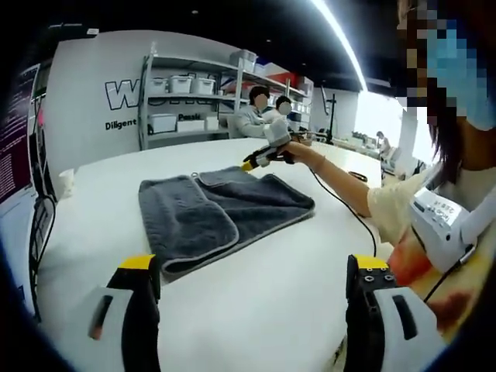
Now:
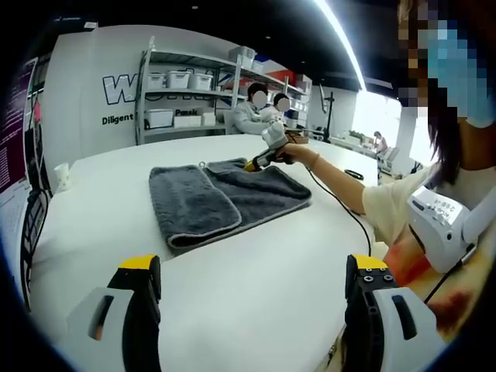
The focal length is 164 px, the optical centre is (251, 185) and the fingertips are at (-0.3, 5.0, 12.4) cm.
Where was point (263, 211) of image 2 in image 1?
[262, 224]
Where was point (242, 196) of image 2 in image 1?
[239, 209]
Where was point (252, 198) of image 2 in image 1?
[250, 209]
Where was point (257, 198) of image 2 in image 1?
[256, 209]
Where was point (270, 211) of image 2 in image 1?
[270, 225]
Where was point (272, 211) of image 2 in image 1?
[272, 224]
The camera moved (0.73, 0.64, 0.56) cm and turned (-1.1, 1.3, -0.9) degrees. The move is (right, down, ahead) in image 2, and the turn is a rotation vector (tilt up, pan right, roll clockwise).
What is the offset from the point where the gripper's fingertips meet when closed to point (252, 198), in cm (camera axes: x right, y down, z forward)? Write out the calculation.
In image 1: (250, 209)
Lens distortion: small
With the camera's turn undone = (250, 209) rotated by (1.1, -1.3, 0.9) degrees = (246, 206)
Parallax in y = 206 - 198 = 8 px, too small to triangulate
Depth: about 38.4 cm
Right of the camera = (x - centre x) * depth / focal length = (252 - 251) * 38.4 / 164 = 0.2 cm
Down from the camera = (y - centre y) * depth / focal length = (198 - 185) * 38.4 / 164 = 3.0 cm
Offset = (right, down, depth) - fingertips = (0.2, 3.0, 38.4) - (-0.3, 5.0, 12.4) = (0.5, -2.0, 26.0) cm
Between the fingers? no
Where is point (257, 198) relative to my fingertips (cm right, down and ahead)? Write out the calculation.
In image 1: (256, 209)
Lens distortion: small
With the camera's turn undone = (256, 209) rotated by (1.1, -1.3, 0.9) degrees = (252, 206)
Parallax in y = 206 - 198 = 8 px, too small to triangulate
Depth: about 38.6 cm
Right of the camera: about 1.5 cm
Down from the camera: about 3.2 cm
Offset = (right, down, depth) - fingertips = (1.5, 3.2, 38.6) - (-0.3, 5.0, 12.4) = (1.8, -1.8, 26.2) cm
Between the fingers? no
